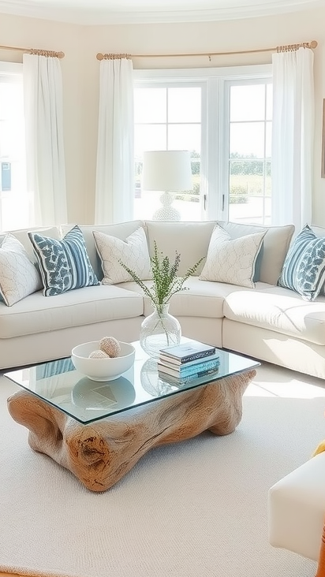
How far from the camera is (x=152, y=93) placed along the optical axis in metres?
6.01

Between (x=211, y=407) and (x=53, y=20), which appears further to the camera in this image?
(x=53, y=20)

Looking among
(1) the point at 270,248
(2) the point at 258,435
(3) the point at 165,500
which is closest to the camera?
(3) the point at 165,500

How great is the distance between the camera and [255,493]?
283 cm

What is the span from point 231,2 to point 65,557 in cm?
455

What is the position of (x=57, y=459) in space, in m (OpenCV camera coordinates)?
(-0.47, 0.76, 3.00)

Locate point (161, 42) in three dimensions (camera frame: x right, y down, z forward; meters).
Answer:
(-0.01, -2.21, 5.85)

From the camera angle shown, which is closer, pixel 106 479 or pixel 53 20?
pixel 106 479

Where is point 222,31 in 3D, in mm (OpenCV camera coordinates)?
(527, -2250, 5691)

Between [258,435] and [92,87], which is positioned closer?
[258,435]

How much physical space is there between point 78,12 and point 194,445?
4.08 m

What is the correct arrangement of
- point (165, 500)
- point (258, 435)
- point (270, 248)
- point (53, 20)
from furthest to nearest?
point (53, 20)
point (270, 248)
point (258, 435)
point (165, 500)

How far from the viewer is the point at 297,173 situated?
5.43 m

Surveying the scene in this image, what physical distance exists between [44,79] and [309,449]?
3957mm

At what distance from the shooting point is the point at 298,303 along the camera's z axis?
418 centimetres

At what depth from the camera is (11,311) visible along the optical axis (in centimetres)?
412

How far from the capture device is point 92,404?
2760mm

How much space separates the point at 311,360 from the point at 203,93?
287cm

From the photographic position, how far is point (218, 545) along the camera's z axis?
245 cm

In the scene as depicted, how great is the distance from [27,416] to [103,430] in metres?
0.47

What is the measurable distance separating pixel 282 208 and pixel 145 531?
3.57 m

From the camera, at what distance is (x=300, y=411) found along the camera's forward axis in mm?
3685

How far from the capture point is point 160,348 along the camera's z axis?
3.32 meters
